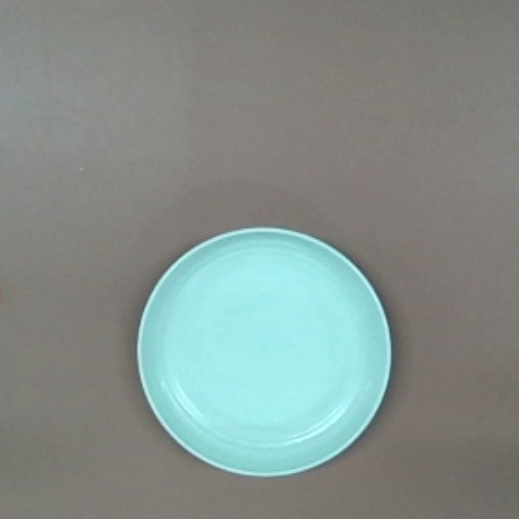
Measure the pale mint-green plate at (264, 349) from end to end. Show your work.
Physical size ≈ 19.8 cm
Edge pixels: (137, 352), (390, 352)
Size in the image = 390 - 137 = 253 px
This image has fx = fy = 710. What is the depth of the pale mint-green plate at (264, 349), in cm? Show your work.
Distance from the camera = focal length · physical size / size in the image = 710 · 19.8 / 253 = 55.6 cm
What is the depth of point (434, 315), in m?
0.567
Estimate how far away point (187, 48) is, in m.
0.550
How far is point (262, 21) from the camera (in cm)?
54.5
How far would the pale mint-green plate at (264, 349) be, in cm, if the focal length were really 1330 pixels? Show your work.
Distance from the camera = focal length · physical size / size in the image = 1330 · 19.8 / 253 = 104.1 cm
